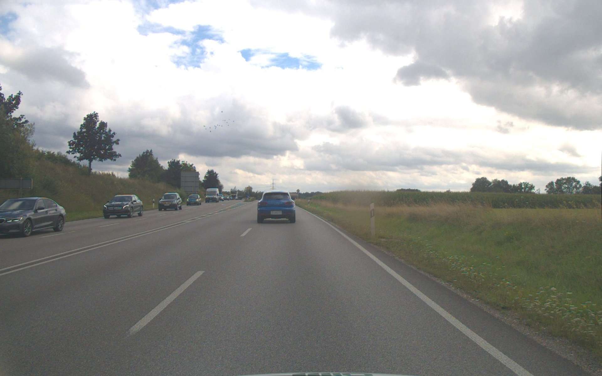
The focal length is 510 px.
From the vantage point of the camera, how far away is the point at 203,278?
8.73 meters

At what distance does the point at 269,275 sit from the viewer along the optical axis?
29.2ft

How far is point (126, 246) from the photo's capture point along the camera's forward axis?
47.7 feet

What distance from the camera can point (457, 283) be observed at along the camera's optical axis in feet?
26.9

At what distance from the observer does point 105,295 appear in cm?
740

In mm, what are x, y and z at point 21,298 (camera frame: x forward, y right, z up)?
(7363, -4144, -1571)

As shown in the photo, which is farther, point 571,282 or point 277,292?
point 571,282

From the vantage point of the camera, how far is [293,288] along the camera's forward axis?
7761 mm

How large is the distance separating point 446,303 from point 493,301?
0.69 metres

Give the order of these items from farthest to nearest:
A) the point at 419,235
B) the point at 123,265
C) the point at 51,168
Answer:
1. the point at 51,168
2. the point at 419,235
3. the point at 123,265

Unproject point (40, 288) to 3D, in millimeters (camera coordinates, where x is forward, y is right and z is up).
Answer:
(8122, -4255, -1578)

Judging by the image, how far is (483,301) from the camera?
272 inches

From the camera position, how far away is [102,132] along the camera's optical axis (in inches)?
2241

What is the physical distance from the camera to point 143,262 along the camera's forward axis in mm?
11064

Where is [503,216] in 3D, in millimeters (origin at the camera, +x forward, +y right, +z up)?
(14159, 5516, -843)

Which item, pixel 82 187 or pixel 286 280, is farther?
pixel 82 187

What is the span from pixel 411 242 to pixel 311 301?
27.0 feet

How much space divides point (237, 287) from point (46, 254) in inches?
305

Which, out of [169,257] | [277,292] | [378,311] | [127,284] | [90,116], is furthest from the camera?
[90,116]

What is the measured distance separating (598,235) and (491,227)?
4.30m

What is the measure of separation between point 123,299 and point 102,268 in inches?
139

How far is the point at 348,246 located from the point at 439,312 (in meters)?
6.97

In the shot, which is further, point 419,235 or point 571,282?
point 419,235
